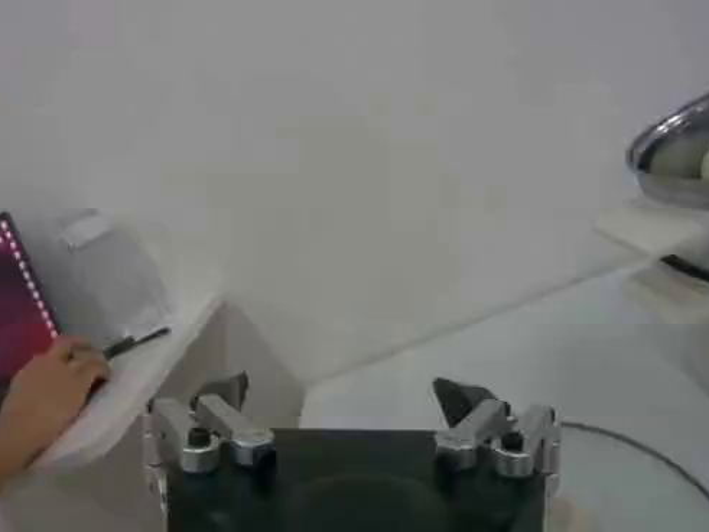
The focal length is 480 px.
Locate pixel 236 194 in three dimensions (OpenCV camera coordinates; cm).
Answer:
(-17.3, -10.4, 68.3)

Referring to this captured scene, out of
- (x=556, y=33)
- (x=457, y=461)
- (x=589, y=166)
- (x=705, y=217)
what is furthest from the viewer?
(x=589, y=166)

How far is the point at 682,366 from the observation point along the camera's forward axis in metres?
0.48

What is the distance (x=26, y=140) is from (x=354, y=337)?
1.890 ft

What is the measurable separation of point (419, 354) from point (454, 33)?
435 millimetres

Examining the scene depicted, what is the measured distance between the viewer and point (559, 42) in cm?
60.0

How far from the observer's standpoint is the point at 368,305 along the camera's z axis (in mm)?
731

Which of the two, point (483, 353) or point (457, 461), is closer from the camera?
point (457, 461)

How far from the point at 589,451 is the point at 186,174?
593 millimetres

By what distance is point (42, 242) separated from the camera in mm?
721

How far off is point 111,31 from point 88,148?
166 millimetres

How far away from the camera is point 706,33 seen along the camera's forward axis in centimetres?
59.0

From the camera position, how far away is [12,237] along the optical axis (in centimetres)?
68.5

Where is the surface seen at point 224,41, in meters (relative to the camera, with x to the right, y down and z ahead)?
(-0.172, -0.296, 0.615)

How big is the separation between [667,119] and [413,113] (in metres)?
0.29

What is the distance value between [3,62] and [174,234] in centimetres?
33.4

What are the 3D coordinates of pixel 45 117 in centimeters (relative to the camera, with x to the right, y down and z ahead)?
(-45.0, -21.6, 65.8)

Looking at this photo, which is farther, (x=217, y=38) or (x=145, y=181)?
(x=145, y=181)

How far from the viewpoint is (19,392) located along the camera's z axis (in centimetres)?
46.5

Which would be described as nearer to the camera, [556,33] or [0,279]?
[556,33]

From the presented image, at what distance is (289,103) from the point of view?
2.092 ft

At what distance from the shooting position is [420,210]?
678 mm

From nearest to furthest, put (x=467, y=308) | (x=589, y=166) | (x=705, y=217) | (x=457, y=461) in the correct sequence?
1. (x=457, y=461)
2. (x=705, y=217)
3. (x=589, y=166)
4. (x=467, y=308)
